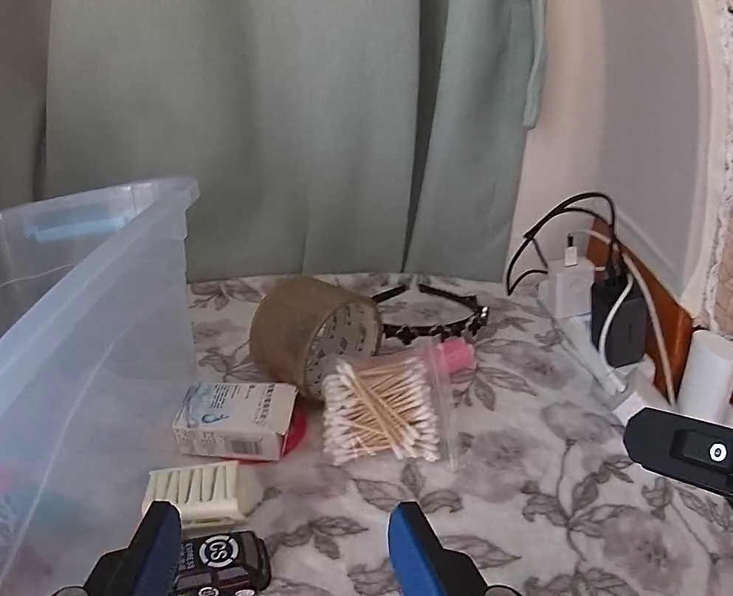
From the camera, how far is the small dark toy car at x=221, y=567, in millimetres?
175 millimetres
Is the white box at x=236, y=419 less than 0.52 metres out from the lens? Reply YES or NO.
YES
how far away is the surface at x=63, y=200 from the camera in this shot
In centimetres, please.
27.5 centimetres
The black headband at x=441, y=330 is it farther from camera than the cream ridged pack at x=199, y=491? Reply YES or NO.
YES
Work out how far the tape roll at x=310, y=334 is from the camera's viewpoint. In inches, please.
11.2 inches
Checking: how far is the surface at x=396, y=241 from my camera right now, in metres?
0.483 metres
